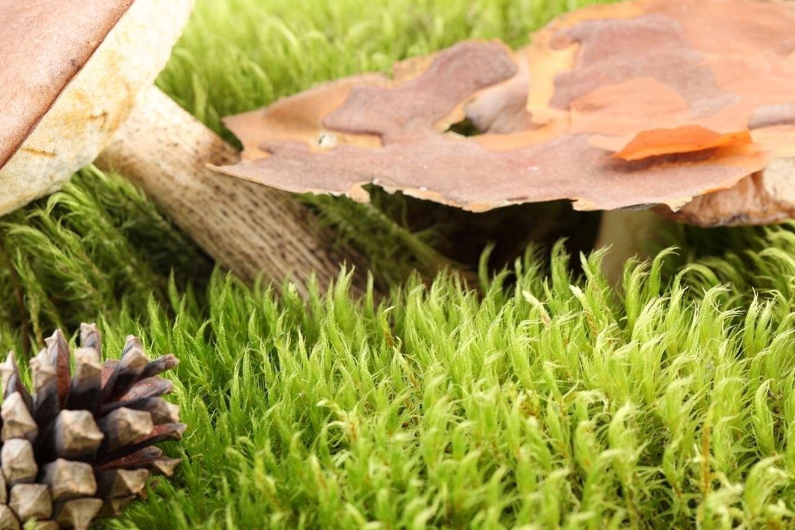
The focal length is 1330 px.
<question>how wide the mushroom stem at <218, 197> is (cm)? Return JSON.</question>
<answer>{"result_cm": 2}</answer>
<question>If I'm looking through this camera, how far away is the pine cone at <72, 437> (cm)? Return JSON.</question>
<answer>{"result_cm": 21}</answer>
